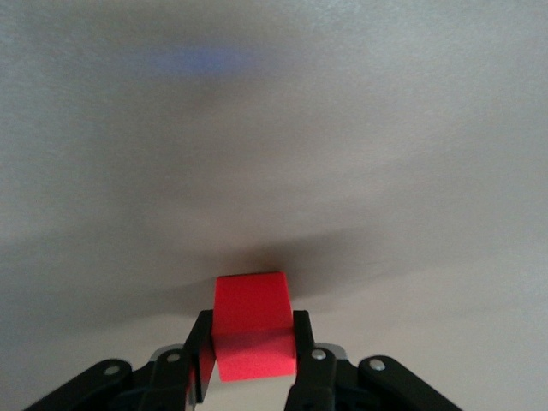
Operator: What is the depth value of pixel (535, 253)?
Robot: 18.6 centimetres
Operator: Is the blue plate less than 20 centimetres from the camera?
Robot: Not in the image
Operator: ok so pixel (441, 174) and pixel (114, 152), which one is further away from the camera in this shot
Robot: Pixel (441, 174)
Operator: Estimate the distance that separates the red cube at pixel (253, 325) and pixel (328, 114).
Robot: 9.4 centimetres
